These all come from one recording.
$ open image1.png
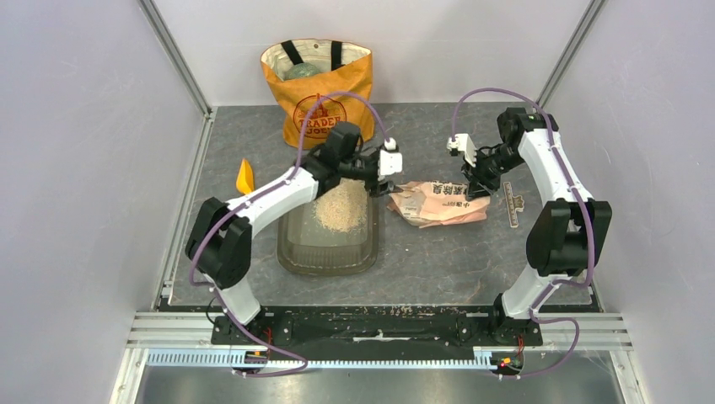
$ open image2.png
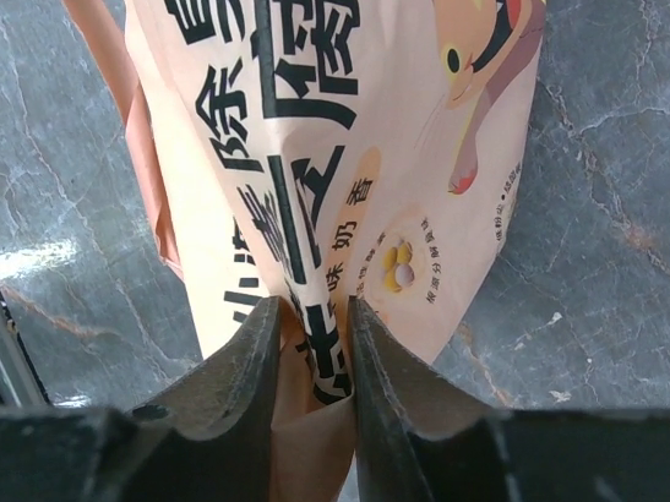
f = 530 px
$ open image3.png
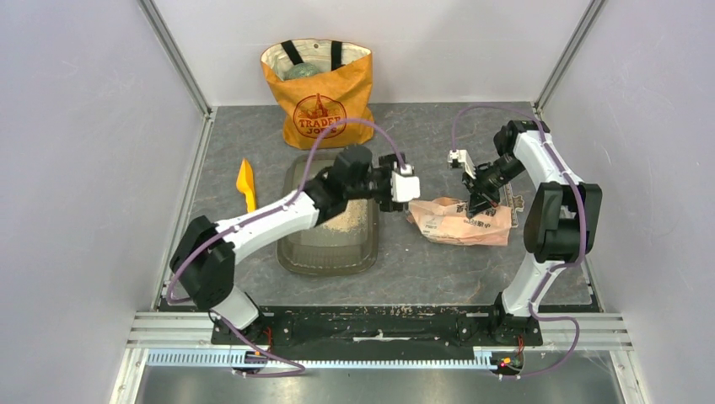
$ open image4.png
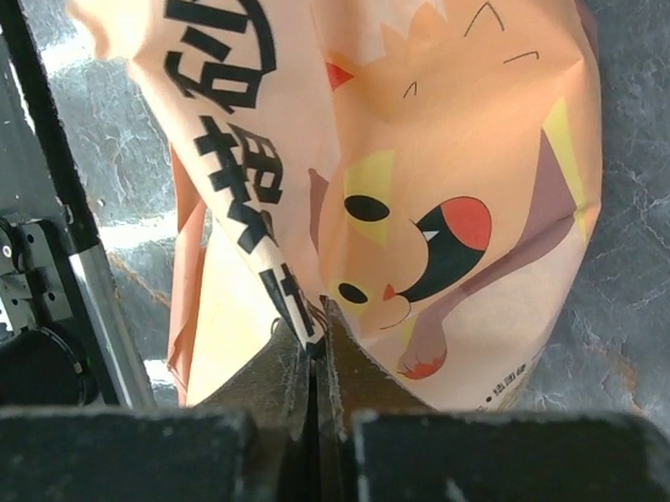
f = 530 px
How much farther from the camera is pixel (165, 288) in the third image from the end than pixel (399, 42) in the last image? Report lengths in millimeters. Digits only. 182
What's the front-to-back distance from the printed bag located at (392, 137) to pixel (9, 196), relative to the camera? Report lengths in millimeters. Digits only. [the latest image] 202
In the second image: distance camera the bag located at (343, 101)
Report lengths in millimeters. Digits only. 111
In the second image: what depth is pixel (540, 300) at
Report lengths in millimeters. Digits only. 283
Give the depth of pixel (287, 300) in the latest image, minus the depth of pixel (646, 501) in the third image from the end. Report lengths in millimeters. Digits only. 68
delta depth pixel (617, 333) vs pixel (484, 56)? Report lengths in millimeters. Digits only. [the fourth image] 87
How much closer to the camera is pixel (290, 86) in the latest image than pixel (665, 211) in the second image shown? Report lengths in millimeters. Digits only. 151
